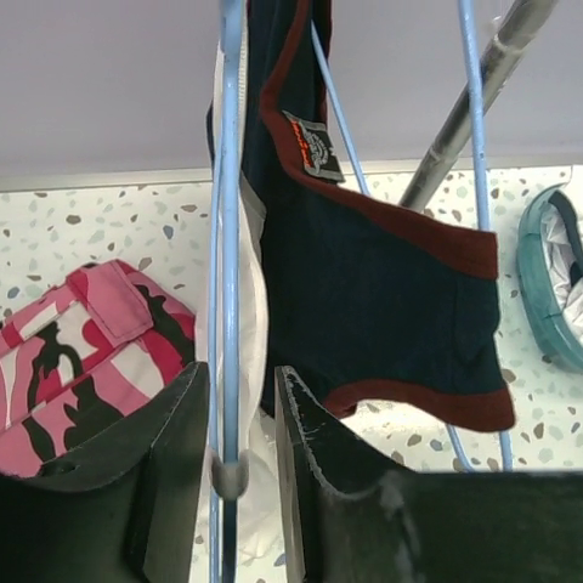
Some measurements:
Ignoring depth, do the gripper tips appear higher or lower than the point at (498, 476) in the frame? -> higher
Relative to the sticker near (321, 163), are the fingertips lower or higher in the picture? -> lower
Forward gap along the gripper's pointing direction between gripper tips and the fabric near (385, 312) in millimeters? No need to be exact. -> 69 millimeters
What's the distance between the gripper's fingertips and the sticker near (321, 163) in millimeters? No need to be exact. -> 166 millimeters
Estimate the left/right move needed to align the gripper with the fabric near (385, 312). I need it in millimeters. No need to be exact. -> right by 67 millimeters
